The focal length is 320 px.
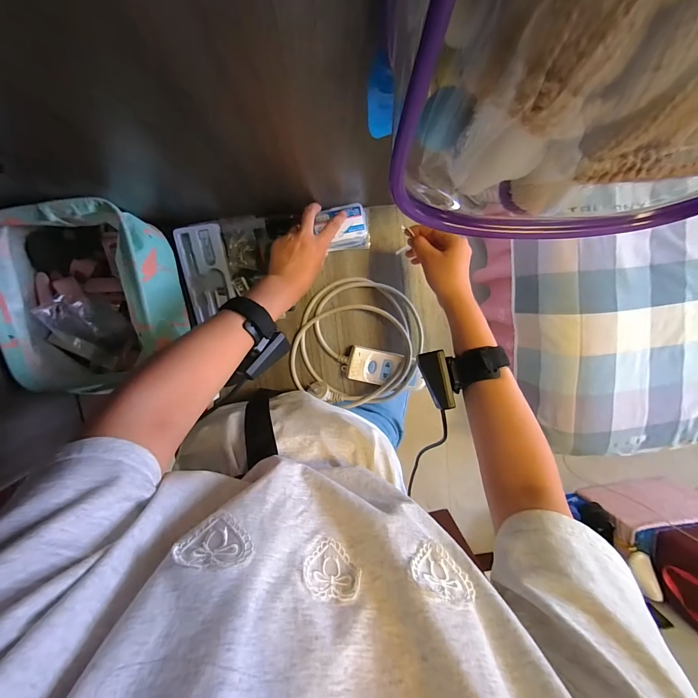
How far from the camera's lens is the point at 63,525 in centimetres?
16.5

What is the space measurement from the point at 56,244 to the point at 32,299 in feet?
0.250

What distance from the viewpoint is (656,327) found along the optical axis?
0.806 meters

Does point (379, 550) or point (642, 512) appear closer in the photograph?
point (379, 550)

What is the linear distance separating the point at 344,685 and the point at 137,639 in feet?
0.332

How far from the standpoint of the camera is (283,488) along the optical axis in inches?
9.86

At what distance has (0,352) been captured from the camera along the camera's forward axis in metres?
0.361

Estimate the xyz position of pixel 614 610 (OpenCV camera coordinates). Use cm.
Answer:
(17.3, 17.1, 20.9)

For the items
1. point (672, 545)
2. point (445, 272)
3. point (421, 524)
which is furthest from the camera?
point (672, 545)

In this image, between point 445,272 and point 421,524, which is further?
point 445,272

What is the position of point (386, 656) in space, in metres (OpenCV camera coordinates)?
(0.020, 0.167, 0.174)

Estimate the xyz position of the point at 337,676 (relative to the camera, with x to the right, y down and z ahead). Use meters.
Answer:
(-0.006, 0.165, 0.162)

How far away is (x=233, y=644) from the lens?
5.92 inches

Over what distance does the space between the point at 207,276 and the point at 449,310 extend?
347 millimetres

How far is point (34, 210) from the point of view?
34.7 centimetres

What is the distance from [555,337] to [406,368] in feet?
1.829

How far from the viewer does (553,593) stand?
22.2 centimetres

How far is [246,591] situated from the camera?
0.557ft

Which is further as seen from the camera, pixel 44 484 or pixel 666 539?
pixel 666 539

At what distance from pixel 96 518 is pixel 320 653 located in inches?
5.61

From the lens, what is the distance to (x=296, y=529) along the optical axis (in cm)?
22.4

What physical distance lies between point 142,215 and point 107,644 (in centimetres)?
45.4

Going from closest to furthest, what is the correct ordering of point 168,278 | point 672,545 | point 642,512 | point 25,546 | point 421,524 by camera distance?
point 25,546, point 421,524, point 168,278, point 672,545, point 642,512
